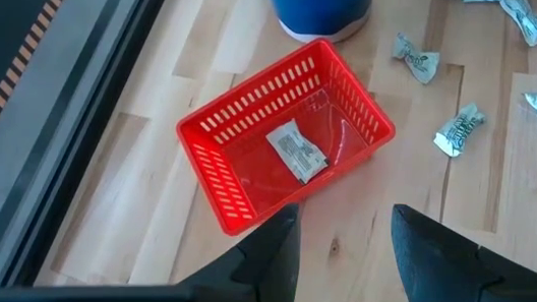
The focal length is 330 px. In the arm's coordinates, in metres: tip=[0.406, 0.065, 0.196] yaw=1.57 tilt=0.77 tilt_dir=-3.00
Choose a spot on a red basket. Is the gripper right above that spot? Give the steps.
Red basket: at (308, 91)
Spot straight below the gripper: (359, 269)
Offset right in the image ≈ -0.041 m
Offset up in the image ≈ 0.166 m
Image right, in the arm's axes = (cos(yaw), sin(yaw)) = (cos(1.57), sin(1.57)) = (0.001, 1.000)
Image up, in the arm's axes = (-sin(yaw), cos(yaw)) = (-1.000, 0.001)
Move = offset right × image right + offset up × image up = -0.041 × (0.001, 1.000) + 0.166 × (-1.000, 0.001) = (-0.166, -0.041) m
New position = tip + move = (0.406, 0.065) + (-0.166, -0.041) = (0.240, 0.024) m
Distance to move = √((-0.166)² + (-0.041)²) = 0.171 m
Lined up (within 0.02 m)? 0.171 ≥ 0.02, so no
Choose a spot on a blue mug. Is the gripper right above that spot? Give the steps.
Blue mug: at (321, 1)
Spot straight below the gripper: (359, 269)
Offset right in the image ≈ -0.020 m
Offset up in the image ≈ 0.217 m
Image right, in the arm's axes = (cos(yaw), sin(yaw)) = (cos(1.57), sin(1.57)) = (0.001, 1.000)
Image up, in the arm's axes = (-sin(yaw), cos(yaw)) = (-1.000, 0.001)
Move = offset right × image right + offset up × image up = -0.020 × (0.001, 1.000) + 0.217 × (-1.000, 0.001) = (-0.217, -0.020) m
New position = tip + move = (0.406, 0.065) + (-0.217, -0.020) = (0.189, 0.045) m
Distance to move = √((-0.217)² + (-0.020)²) = 0.218 m
Lined up (within 0.02 m)? 0.218 ≥ 0.02, so no
